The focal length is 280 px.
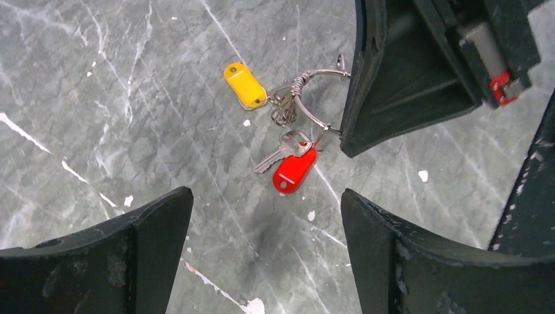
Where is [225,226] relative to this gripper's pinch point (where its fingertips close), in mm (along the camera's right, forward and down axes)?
(-33, 67, 34)

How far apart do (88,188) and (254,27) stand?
0.20m

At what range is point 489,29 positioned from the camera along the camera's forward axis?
11.2 centimetres

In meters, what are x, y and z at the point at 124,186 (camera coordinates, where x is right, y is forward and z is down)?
(-0.119, 0.218, 0.021)

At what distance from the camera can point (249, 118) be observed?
24.6 centimetres

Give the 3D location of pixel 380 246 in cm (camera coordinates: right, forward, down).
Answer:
(3.4, 9.2, 2.9)

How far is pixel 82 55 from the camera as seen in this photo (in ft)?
0.82

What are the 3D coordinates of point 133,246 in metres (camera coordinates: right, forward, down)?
(-0.045, 0.089, 0.028)

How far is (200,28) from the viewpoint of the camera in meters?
0.27

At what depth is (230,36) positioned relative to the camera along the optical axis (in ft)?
0.89

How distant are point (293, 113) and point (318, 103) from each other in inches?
1.05

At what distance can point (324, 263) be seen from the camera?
214 mm

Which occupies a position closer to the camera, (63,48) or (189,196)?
(189,196)

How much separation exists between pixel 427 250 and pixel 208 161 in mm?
187

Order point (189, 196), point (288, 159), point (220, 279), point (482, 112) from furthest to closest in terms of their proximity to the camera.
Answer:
1. point (482, 112)
2. point (288, 159)
3. point (220, 279)
4. point (189, 196)

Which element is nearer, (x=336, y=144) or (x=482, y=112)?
(x=336, y=144)

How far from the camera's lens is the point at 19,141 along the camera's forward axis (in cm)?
22.1

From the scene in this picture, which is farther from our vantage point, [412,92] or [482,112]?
[482,112]

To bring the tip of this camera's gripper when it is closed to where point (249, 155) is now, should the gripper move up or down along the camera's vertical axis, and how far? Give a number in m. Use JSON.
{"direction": "up", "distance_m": 0.020}

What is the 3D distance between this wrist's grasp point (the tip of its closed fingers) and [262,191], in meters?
0.08

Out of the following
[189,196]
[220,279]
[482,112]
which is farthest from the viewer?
[482,112]

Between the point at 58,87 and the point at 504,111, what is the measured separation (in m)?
0.41

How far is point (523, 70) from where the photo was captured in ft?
0.40

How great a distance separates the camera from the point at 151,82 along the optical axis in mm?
248

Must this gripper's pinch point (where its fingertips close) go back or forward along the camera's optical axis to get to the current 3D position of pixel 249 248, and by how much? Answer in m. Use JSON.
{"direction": "forward", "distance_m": 0.063}

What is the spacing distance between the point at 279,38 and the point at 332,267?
0.21 meters

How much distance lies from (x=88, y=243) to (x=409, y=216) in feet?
0.74
